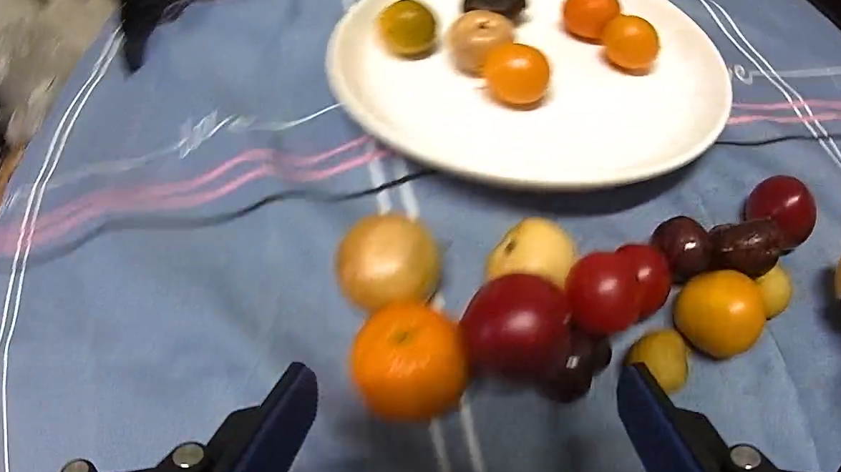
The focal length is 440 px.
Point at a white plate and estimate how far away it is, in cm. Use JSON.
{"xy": [607, 128], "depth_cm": 24.0}
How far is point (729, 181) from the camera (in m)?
0.222
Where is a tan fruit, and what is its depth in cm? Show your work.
Position in the image: (388, 257)
Endpoints: (335, 270), (438, 250)
Size in pixels = √((438 − 335)² + (270 − 250)²) = 105 px
Physical size ≈ 4.4 cm
Depth = focal length × physical size ÷ size in pixels = 440 × 4.4 ÷ 105 = 18.4 cm
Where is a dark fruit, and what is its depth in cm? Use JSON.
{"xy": [678, 237], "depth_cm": 17.9}
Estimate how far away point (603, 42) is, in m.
0.259
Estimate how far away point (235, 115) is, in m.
0.259
